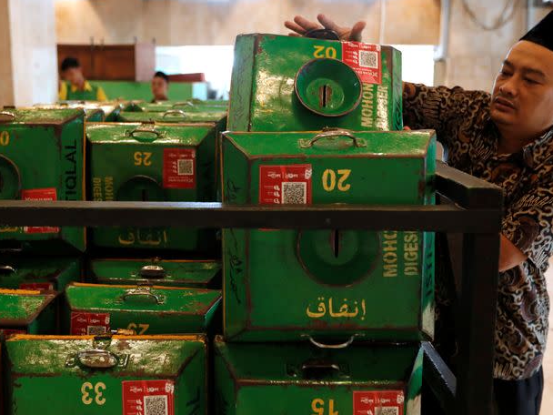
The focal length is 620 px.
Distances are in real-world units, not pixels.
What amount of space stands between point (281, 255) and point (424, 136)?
0.36 m

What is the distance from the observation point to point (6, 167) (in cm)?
172

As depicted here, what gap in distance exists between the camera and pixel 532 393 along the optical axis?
181 centimetres

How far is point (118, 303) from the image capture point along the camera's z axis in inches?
57.8

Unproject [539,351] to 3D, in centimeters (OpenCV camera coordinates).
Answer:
(73, 40, 176)

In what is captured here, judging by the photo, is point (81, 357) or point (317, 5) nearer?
point (81, 357)

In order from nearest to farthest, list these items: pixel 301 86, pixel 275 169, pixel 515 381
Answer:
1. pixel 275 169
2. pixel 301 86
3. pixel 515 381

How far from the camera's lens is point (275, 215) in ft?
3.50

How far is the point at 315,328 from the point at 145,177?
82 cm

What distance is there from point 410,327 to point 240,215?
1.39ft

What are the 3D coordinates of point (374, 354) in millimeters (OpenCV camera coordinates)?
(196, 294, 1256)

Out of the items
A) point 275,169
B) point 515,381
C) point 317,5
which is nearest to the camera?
point 275,169

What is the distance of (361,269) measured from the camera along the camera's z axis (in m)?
1.22

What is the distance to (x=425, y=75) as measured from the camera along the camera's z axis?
15803mm

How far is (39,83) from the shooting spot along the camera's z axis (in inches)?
218

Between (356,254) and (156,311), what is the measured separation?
50 centimetres

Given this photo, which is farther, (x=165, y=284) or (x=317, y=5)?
(x=317, y=5)

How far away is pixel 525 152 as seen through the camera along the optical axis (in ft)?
5.52

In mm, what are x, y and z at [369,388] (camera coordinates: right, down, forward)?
(179, 346, 1201)

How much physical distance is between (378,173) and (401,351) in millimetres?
370

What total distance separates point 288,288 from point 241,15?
1440 cm

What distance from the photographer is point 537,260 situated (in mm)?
1538

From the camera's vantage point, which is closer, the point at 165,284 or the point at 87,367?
the point at 87,367
